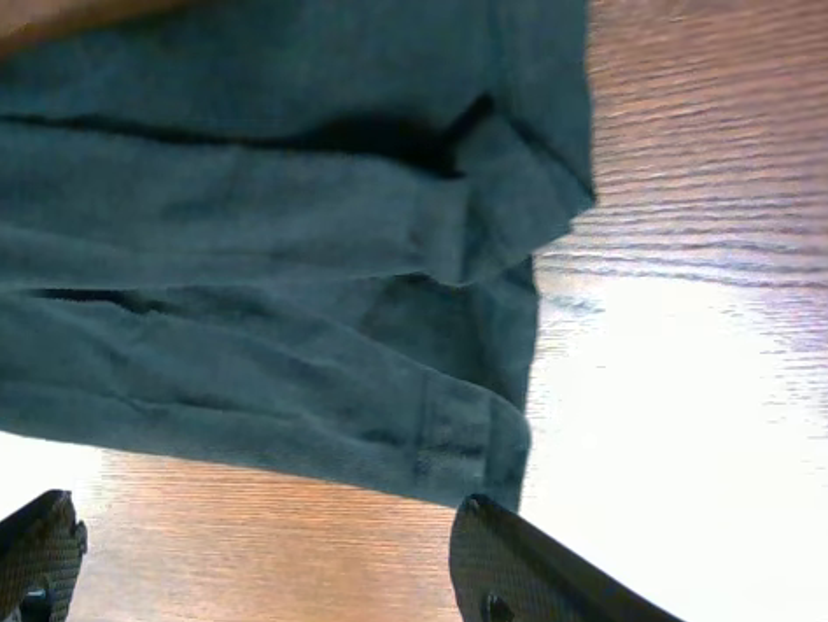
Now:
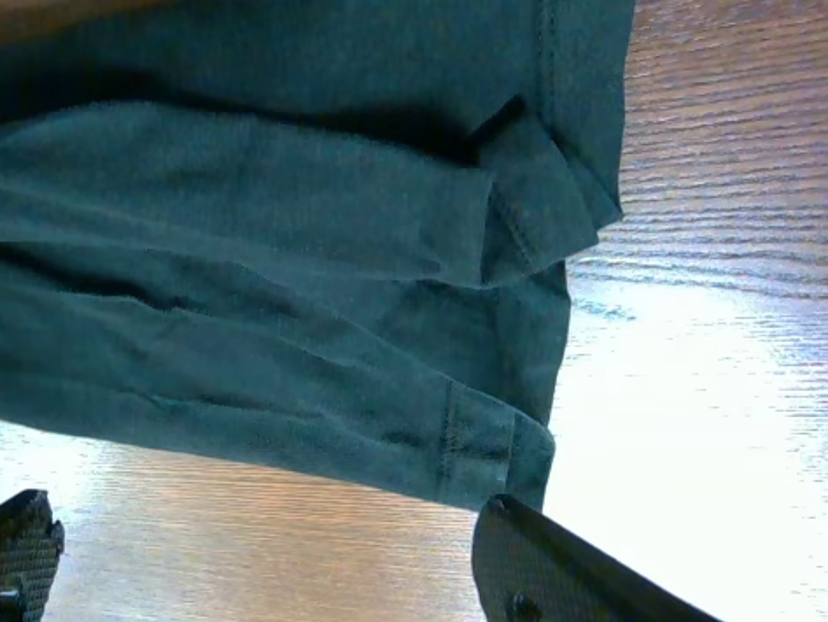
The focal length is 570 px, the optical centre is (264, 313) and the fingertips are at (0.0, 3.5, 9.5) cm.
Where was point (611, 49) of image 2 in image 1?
[567, 44]
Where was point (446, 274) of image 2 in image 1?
[429, 268]
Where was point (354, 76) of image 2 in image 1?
[321, 85]
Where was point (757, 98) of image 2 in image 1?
[706, 91]
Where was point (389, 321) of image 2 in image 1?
[370, 317]
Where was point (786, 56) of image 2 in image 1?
[733, 49]
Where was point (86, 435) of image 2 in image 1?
[69, 440]
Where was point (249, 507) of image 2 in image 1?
[232, 508]
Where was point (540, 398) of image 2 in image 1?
[516, 392]
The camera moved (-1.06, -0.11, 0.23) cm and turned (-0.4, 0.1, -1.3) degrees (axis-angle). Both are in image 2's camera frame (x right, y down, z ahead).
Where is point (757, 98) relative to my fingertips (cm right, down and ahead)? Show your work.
Same point in image 1: (706, 91)
Lens distortion: small
With the camera's turn undone = (706, 91) rotated by (0.4, -0.1, 1.3) degrees = (711, 97)
Parallax in x = 711 - 757 = -46 px
Pixels from centre = 711 - 264 = 447 px
Depth = (focal length * move right - pixels from centre * move ahead) / parallax = (570 * (-1.06) - 447 * 0.23) / (-46) = (-604.2 - 102.81) / (-46) = -707.01 / (-46) = 15.4 cm
Right of the camera: about 13.5 cm
Down from the camera: about -5.9 cm
From the fingertips = (right, down, depth) - fingertips = (13.5, -5.9, 15.4) - (0.0, 3.5, 9.5) = (13.5, -9.4, 5.9) cm
Between the fingers? no
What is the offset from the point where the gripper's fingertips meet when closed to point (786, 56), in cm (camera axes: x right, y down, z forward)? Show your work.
Same point in image 1: (733, 49)
Lens distortion: small
With the camera's turn undone = (733, 49) rotated by (0.4, -0.1, 1.3) degrees = (739, 55)
Parallax in x = 739 - 786 = -47 px
Pixels from centre = 739 - 264 = 475 px
Depth = (focal length * move right - pixels from centre * move ahead) / parallax = (570 * (-1.06) - 475 * 0.23) / (-47) = (-604.2 - 109.25) / (-47) = -713.45 / (-47) = 15.2 cm
Right of the camera: about 14.1 cm
Down from the camera: about -6.9 cm
From the fingertips = (right, down, depth) - fingertips = (14.1, -6.9, 15.2) - (0.0, 3.5, 9.5) = (14.1, -10.4, 5.7) cm
Between the fingers? no
